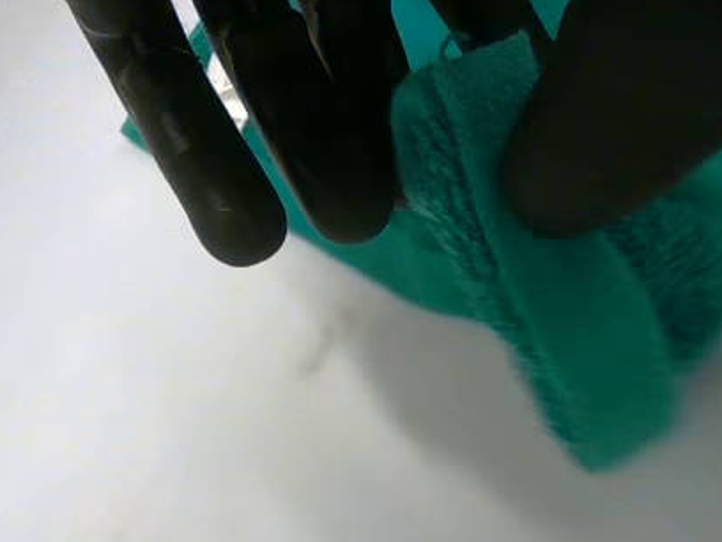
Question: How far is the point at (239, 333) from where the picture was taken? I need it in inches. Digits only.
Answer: 9.9

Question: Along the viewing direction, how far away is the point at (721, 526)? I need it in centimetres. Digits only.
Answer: 15.0

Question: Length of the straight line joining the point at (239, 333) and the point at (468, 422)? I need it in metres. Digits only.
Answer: 0.097

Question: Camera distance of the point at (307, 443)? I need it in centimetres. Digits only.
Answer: 21.5

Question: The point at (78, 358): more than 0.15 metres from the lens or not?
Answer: Yes.

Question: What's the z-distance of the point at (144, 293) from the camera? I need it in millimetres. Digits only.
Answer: 298

